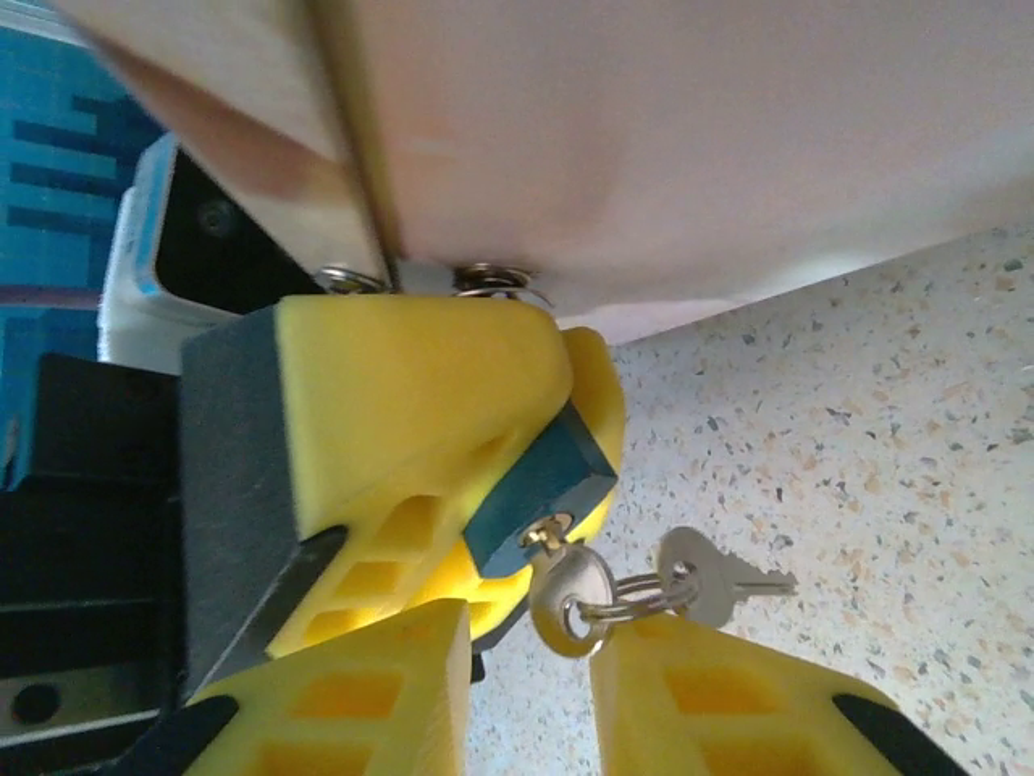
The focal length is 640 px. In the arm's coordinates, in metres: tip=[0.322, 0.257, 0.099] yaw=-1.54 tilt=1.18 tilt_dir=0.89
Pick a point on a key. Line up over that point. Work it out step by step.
Key: pixel (566, 594)
Going straight down, the gripper lands at: (896, 589)
Gap right in the image ≈ 0.011 m, ignoring height (the point only appears left of the landing spot because of the viewpoint)
Gap up in the image ≈ 0.007 m
Image right, in the arm's axes = (cos(yaw), sin(yaw)) = (cos(-1.54), sin(-1.54)) = (0.031, -1.000)
Image up, in the arm's axes = (-sin(yaw), cos(yaw)) = (1.000, 0.031)
Move = gap right × image right + gap up × image up = 0.011 × (0.031, -1.000) + 0.007 × (1.000, 0.031) = (0.007, -0.011) m
New position = tip + move = (0.322, 0.257) + (0.007, -0.011) = (0.329, 0.246) m
Length of the move = √(0.007² + (-0.011)²) = 0.013 m
Lined up before moving (within 0.02 m)? 0.013 < 0.02, so yes
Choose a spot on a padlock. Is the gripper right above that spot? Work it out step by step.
Padlock: pixel (542, 471)
Going straight down, the gripper lands at: (896, 589)
Gap right in the image ≈ 0.013 m, ignoring height (the point only appears left of the landing spot because of the viewpoint)
Gap up in the image ≈ 0.023 m
Image right, in the arm's axes = (cos(yaw), sin(yaw)) = (cos(-1.54), sin(-1.54)) = (0.031, -1.000)
Image up, in the arm's axes = (-sin(yaw), cos(yaw)) = (1.000, 0.031)
Move = gap right × image right + gap up × image up = 0.013 × (0.031, -1.000) + 0.023 × (1.000, 0.031) = (0.023, -0.012) m
New position = tip + move = (0.322, 0.257) + (0.023, -0.012) = (0.345, 0.245) m
Length of the move = √(0.023² + (-0.012)²) = 0.026 m
Lined up (within 0.02 m)? 0.026 ≥ 0.02, so no
